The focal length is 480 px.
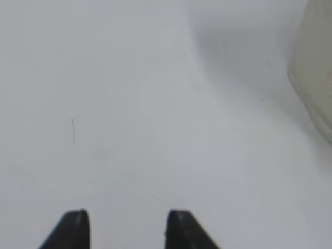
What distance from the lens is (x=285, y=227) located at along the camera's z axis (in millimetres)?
440

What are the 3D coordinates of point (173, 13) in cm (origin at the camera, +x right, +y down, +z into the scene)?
(1.1, -15.2, 66.5)

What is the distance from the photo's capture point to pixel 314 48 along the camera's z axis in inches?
19.99

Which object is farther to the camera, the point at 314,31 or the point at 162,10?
the point at 162,10

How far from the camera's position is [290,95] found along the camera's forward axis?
560 millimetres

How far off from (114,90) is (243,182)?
7.10 inches

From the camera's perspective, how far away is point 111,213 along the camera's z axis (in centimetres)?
43.4

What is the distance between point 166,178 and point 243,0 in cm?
34.2

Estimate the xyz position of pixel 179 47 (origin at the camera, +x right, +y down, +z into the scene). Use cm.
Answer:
(1.7, -9.7, 61.2)

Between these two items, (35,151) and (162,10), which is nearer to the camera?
(35,151)

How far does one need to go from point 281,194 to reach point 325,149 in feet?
0.257

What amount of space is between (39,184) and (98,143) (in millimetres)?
75

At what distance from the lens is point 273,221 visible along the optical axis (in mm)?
442

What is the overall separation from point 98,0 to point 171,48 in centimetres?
14.9

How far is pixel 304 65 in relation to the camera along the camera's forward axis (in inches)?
21.02

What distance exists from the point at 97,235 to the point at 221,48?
11.99 inches

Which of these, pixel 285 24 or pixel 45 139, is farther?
pixel 285 24

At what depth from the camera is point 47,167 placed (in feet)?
1.527

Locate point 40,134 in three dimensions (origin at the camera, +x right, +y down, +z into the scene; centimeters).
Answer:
(-13.1, 1.1, 49.4)

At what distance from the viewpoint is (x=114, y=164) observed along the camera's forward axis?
0.473 metres

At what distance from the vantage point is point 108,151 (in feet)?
1.590
